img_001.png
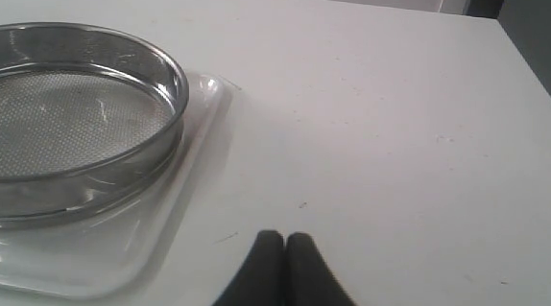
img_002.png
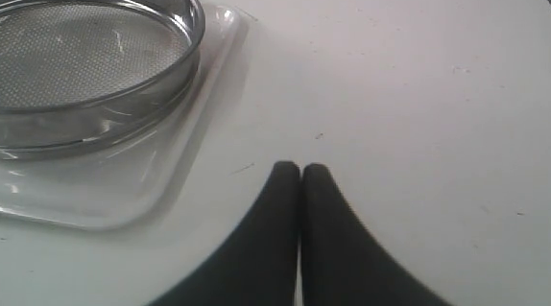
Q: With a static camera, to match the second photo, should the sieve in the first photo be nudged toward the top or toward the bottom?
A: Toward the top.
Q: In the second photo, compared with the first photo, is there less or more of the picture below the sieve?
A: More.
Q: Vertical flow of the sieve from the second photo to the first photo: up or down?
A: Down.
